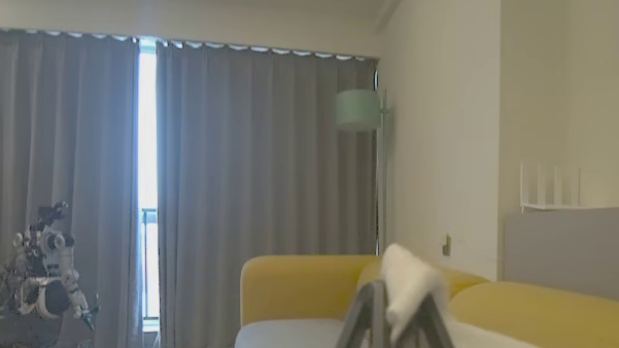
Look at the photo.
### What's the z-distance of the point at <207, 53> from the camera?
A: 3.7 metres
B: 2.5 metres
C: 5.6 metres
A

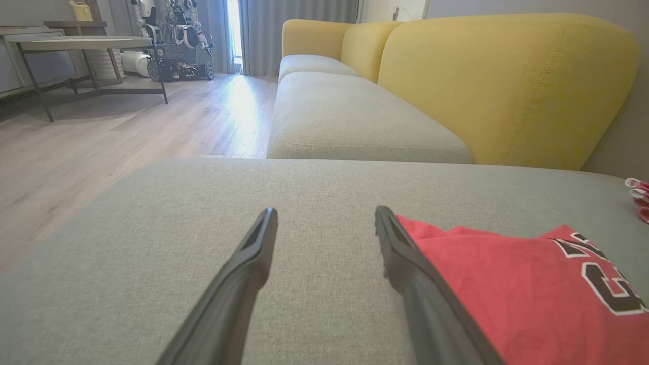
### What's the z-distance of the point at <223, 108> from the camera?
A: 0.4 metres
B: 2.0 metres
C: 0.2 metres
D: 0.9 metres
B

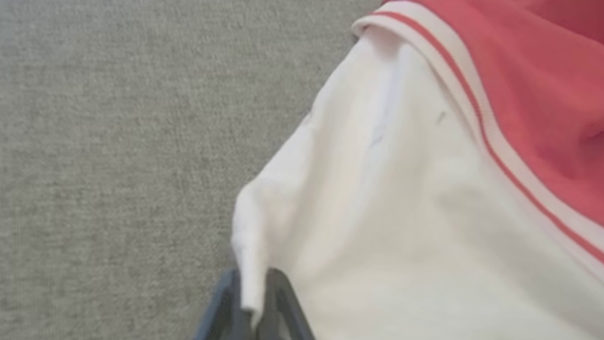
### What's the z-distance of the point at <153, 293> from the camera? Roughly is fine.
0.1 metres

